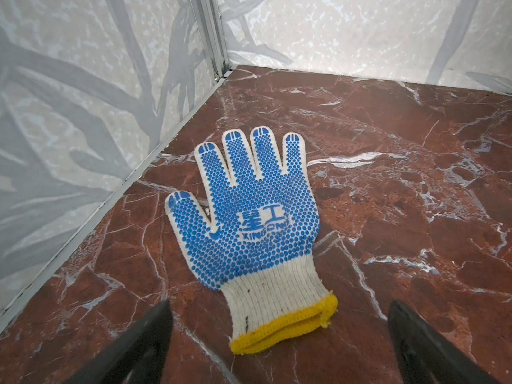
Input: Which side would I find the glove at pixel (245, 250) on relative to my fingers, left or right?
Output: Left
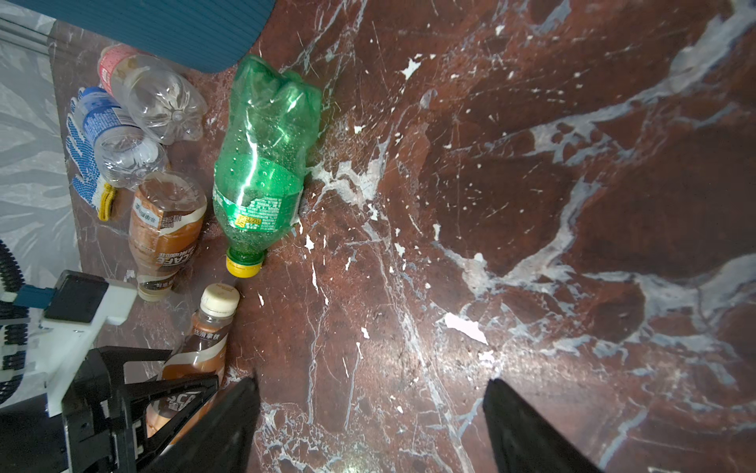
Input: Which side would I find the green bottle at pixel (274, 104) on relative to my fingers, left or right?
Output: Left
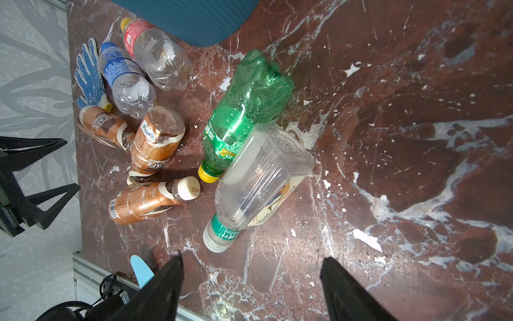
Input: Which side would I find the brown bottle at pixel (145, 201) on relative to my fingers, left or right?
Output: Left
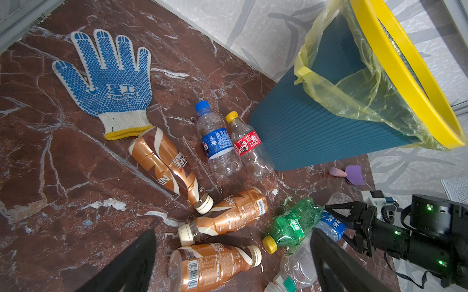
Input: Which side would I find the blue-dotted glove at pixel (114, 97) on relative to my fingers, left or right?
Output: Left
